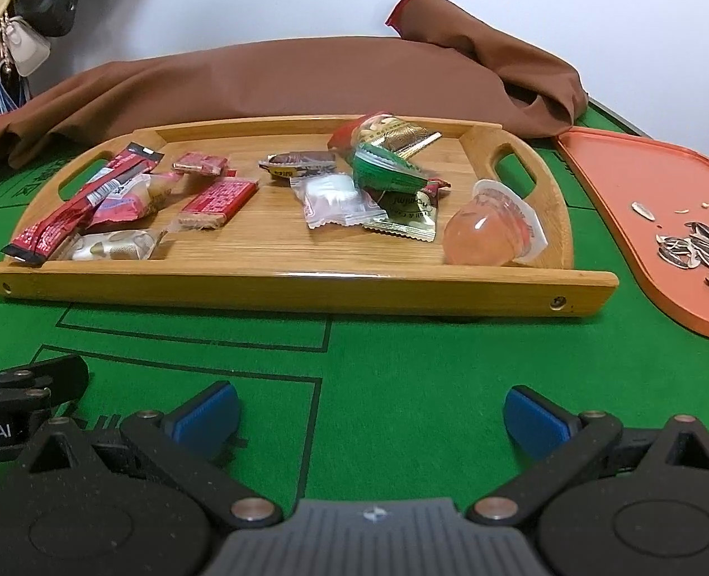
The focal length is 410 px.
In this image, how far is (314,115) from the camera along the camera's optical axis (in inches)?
14.79

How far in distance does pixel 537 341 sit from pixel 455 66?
1.353ft

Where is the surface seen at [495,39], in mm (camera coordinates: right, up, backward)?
(190, 345, -480)

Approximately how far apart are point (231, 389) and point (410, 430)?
6.8cm

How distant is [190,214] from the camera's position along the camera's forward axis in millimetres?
246

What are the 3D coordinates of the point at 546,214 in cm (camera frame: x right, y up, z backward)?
(10.7, 4.2, -21.4)

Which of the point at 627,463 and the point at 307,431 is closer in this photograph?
the point at 627,463

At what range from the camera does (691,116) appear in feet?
2.49

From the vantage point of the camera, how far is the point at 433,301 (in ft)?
0.61

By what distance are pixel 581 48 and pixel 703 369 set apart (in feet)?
2.93

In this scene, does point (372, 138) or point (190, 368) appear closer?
point (190, 368)

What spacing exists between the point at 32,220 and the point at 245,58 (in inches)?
12.12

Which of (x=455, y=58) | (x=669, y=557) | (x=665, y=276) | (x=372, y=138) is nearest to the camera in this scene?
(x=669, y=557)

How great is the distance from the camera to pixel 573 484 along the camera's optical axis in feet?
0.21

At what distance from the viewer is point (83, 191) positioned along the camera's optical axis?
232 mm

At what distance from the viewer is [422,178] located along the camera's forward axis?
0.701 feet

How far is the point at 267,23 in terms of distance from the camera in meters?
0.79

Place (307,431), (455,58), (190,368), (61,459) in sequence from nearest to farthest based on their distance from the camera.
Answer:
(61,459) → (307,431) → (190,368) → (455,58)

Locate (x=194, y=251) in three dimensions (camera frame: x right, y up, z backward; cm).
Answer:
(-9.2, 2.1, -22.6)

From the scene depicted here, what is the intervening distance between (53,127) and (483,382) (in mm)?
542

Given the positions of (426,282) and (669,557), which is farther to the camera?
(426,282)

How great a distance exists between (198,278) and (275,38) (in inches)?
33.57

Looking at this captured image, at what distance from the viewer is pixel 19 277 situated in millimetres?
190
